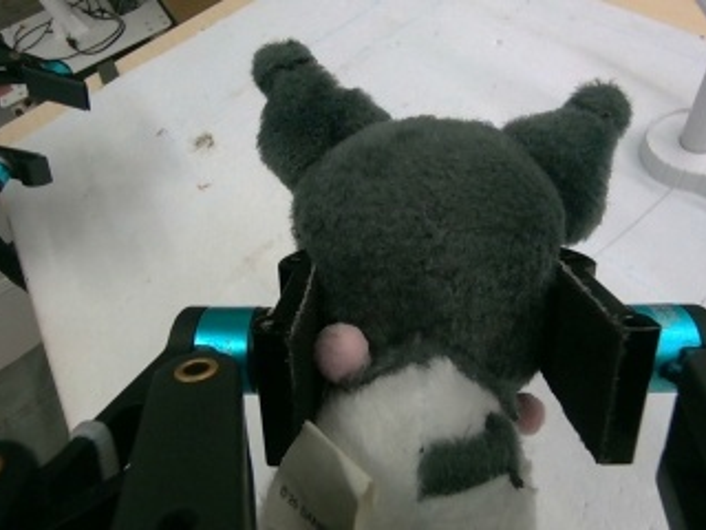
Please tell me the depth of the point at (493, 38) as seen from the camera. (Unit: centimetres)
Roughly 39.5 centimetres.
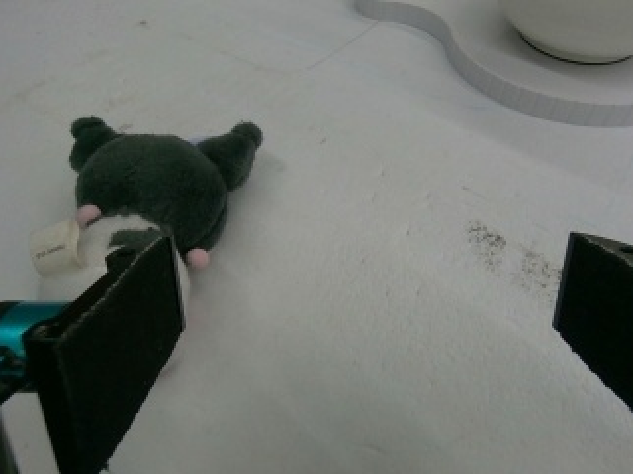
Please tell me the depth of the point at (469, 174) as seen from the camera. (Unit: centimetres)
Roughly 22.6 centimetres.
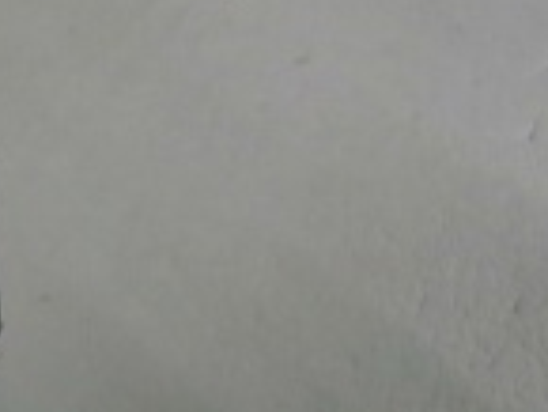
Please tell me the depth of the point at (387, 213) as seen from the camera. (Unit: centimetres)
Roughly 16.9 centimetres.
